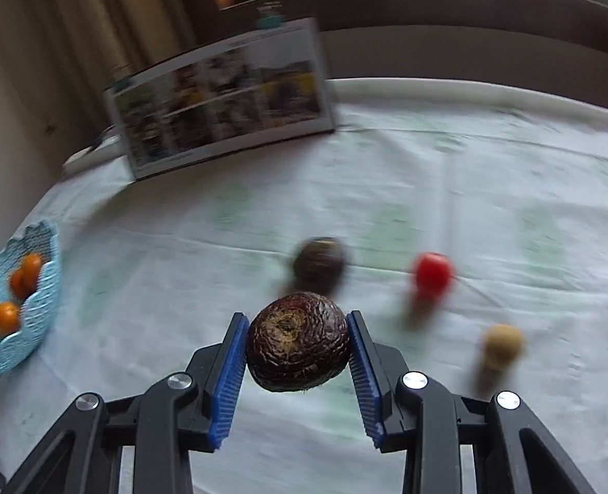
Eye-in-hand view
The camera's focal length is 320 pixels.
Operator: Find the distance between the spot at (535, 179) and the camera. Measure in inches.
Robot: about 9.2 inches
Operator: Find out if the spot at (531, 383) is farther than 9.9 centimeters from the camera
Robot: yes
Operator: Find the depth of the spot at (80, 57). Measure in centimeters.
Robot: about 61.5 centimeters
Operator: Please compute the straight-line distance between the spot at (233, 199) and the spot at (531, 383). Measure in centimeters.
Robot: about 29.3 centimeters
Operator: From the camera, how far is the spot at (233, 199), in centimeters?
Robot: about 30.8 centimeters
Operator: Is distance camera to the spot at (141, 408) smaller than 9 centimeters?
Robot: yes
